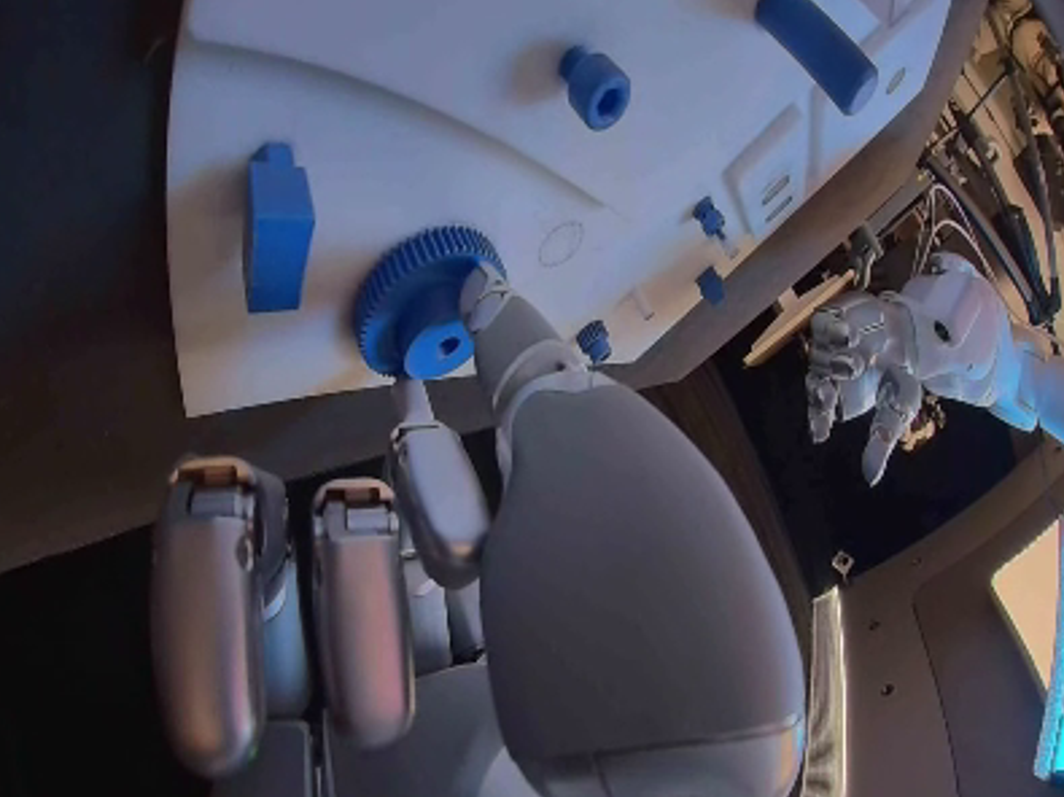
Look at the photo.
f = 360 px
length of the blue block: 3.1 centimetres.
